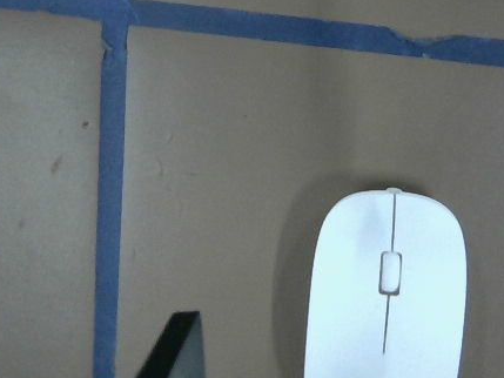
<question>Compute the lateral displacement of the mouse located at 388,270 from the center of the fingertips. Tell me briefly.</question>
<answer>Best guess: 1.1cm to the right.</answer>
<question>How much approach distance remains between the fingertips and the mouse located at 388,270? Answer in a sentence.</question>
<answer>It's 3.8cm.</answer>
